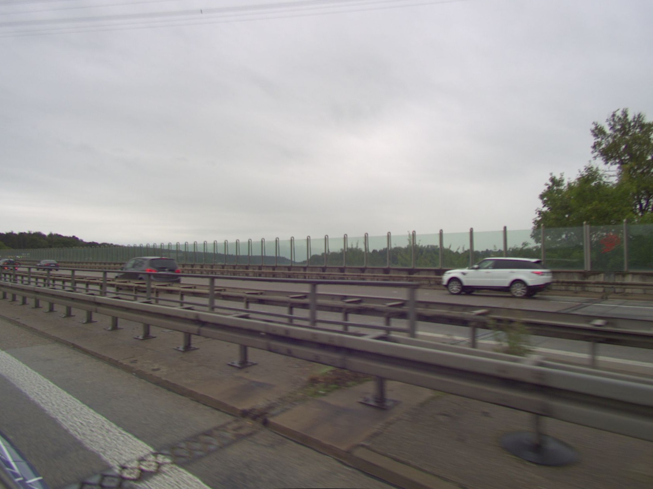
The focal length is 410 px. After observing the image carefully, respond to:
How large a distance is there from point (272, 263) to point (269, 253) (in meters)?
0.92

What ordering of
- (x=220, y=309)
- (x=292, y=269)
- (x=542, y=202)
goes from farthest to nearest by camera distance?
(x=292, y=269)
(x=542, y=202)
(x=220, y=309)

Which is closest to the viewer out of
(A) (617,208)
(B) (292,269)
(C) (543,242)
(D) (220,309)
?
(D) (220,309)

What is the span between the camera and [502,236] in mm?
23931

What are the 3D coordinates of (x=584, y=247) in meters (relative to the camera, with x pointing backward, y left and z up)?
(-23.82, -14.99, -0.17)

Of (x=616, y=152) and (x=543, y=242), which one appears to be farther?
(x=616, y=152)

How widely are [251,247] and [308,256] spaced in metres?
8.02

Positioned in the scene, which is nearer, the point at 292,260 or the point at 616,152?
the point at 292,260

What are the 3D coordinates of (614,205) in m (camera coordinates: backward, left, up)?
(-23.31, -16.36, 2.19)

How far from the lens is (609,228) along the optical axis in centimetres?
2311

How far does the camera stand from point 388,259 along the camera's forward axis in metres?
29.0

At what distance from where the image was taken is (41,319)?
9631 millimetres

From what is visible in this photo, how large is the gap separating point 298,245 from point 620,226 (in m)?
22.4

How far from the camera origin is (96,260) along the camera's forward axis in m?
66.0

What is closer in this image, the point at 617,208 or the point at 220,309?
the point at 220,309

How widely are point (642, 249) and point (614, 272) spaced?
60.4 inches

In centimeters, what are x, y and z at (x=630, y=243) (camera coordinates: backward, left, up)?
(-1995, -1479, 6)

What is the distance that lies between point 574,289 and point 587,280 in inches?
24.4

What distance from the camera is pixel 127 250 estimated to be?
58154mm

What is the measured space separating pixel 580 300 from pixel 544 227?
9.60 m

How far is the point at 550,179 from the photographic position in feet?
97.8

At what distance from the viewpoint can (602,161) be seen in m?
42.4

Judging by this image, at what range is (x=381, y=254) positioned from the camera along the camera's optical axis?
2934cm
